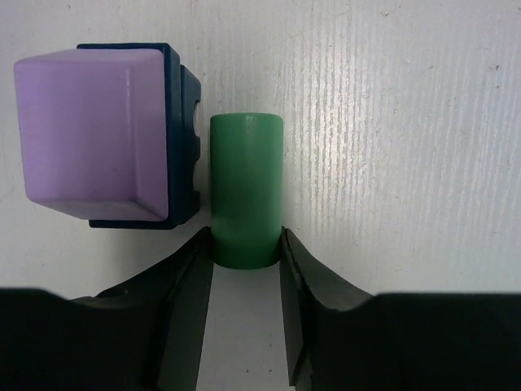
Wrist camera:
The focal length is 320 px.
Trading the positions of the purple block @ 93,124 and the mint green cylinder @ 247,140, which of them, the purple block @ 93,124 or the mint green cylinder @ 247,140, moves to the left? The mint green cylinder
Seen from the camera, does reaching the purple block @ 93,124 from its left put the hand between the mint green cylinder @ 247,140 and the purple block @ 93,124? No
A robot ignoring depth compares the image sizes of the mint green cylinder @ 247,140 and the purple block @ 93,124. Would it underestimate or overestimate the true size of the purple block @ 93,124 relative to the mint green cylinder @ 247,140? Overestimate
